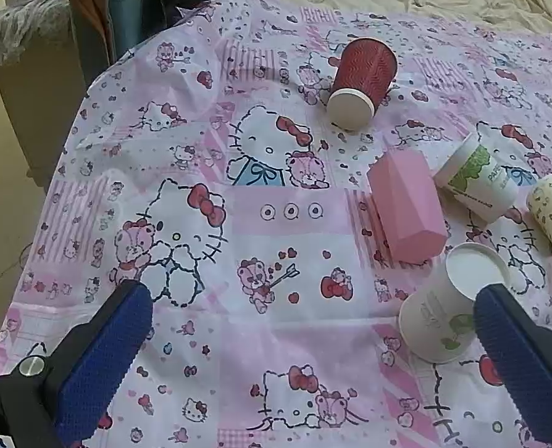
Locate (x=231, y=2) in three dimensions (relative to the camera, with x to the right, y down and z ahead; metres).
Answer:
(-0.089, -0.399, 0.605)

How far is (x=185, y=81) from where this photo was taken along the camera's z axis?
478 mm

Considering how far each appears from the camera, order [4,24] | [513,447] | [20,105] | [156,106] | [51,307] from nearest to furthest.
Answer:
1. [513,447]
2. [51,307]
3. [156,106]
4. [4,24]
5. [20,105]

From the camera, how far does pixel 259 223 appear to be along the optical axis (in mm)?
361

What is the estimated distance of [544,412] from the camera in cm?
6.0

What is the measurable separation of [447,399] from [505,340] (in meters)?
0.20

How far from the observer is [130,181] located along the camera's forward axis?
14.58 inches

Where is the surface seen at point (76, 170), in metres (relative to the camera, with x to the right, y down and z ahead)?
(-0.226, -0.053, 0.385)

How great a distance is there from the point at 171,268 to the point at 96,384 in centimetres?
22.6

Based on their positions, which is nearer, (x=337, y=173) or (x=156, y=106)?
(x=337, y=173)

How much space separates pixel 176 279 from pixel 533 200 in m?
0.38

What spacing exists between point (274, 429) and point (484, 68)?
685 mm

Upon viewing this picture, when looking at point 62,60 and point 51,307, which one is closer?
point 51,307

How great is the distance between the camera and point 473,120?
0.49 metres

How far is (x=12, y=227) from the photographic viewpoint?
965mm

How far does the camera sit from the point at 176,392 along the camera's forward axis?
245 mm

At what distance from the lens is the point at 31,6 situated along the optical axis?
0.57 meters

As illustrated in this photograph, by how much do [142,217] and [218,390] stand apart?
17.1 cm

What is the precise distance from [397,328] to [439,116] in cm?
34.6

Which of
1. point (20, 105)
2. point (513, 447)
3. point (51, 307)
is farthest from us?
point (20, 105)

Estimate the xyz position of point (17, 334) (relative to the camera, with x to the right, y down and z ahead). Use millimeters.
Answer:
(-228, 104, 269)

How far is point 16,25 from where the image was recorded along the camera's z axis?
560 millimetres

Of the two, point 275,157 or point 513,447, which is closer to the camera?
point 513,447
